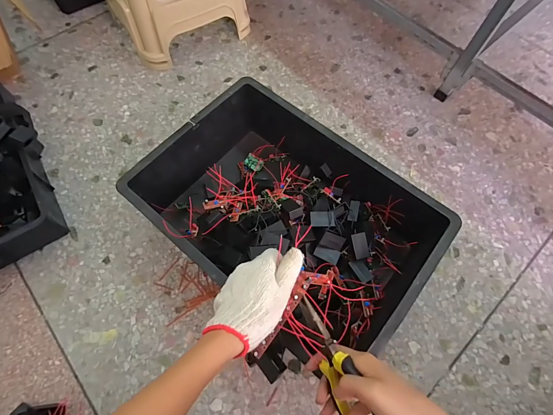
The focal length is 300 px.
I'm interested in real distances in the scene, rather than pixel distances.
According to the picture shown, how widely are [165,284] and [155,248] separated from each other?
87 millimetres

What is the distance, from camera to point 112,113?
827 mm

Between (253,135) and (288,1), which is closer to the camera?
(253,135)

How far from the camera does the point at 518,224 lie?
0.703m

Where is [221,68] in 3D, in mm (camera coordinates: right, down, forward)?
(-165, -423, 905)

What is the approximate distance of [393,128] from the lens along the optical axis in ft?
2.697

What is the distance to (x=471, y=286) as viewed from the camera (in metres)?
0.642

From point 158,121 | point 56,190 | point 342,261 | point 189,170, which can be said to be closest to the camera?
point 342,261

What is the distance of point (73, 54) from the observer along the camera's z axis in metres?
0.924

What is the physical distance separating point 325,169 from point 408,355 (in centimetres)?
41.0

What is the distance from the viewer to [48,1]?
1008 millimetres

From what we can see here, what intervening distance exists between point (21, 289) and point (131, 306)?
9.37 inches

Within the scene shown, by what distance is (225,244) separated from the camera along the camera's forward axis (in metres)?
0.574

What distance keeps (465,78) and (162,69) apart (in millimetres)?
848

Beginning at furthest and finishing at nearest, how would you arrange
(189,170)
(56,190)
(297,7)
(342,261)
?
(297,7), (56,190), (189,170), (342,261)

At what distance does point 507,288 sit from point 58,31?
1463mm

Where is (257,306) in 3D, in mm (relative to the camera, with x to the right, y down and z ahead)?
(-21, 106, 319)

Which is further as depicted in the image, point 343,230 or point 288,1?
point 288,1

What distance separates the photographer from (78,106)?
0.838 metres

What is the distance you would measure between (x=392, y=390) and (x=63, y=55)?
1188 mm

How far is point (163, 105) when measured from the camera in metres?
0.845

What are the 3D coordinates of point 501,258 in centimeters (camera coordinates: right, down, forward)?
(50.5, 11.4, 66.9)

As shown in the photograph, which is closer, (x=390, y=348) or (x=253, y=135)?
(x=390, y=348)
